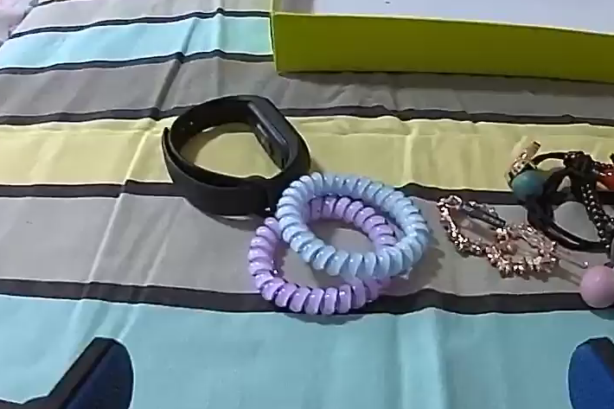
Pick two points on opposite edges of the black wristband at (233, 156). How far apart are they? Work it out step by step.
Actual size ≈ 5.4 cm
Edges: (185, 197), (283, 115)
Size in pixels = sqrt((283 - 185)^2 + (197 - 115)^2) = 128 px
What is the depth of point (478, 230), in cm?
20.1
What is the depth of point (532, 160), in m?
0.217
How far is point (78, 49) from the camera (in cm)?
30.0
